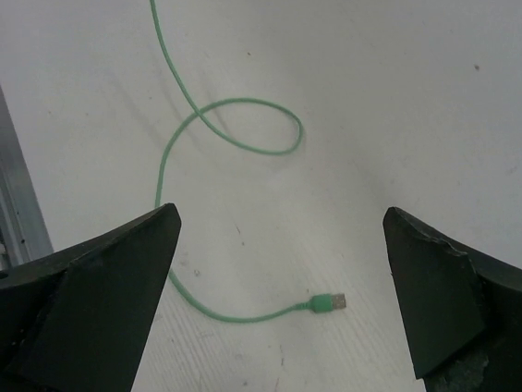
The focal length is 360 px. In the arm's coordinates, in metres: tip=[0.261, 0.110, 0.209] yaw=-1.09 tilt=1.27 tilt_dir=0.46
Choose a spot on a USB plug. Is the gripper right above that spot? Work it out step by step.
USB plug: at (325, 301)
Where the gripper would land: (272, 273)
Gap right in the picture ≈ 0.047 m
Gap up in the picture ≈ -0.024 m
Picture right, in the arm's axes = (cos(yaw), sin(yaw)) = (cos(-1.09), sin(-1.09)) = (0.462, -0.887)
Picture up, in the arm's axes = (-sin(yaw), cos(yaw)) = (0.887, 0.462)
Move = gap right · picture right + gap up · picture up = 0.047 · (0.462, -0.887) + (-0.024) · (0.887, 0.462) = (0.000, -0.053) m
Goal = tip + move = (0.261, 0.110) + (0.000, -0.053) = (0.261, 0.057) m
Distance to move = √(0.000² + (-0.053)²) = 0.053 m
Lined up (within 0.02 m)? 0.053 ≥ 0.02, so no
